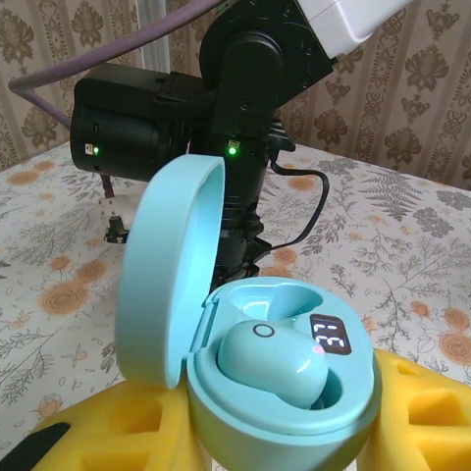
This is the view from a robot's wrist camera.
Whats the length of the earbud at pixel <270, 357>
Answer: 2.0 cm
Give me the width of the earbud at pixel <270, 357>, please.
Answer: 1.2 cm
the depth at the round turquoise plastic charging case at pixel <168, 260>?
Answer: 5.3 cm
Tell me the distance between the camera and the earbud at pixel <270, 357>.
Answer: 6.8 cm
